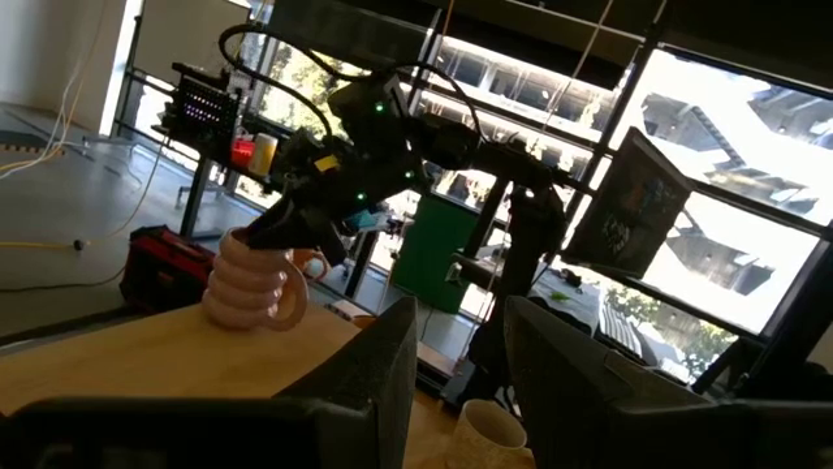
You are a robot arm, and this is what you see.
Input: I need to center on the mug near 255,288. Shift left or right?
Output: Left
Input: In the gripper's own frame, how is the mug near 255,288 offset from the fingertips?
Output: Left by 8.2 inches; down by 6.7 inches; forward by 14.0 inches
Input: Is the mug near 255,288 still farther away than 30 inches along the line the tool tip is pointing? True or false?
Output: False
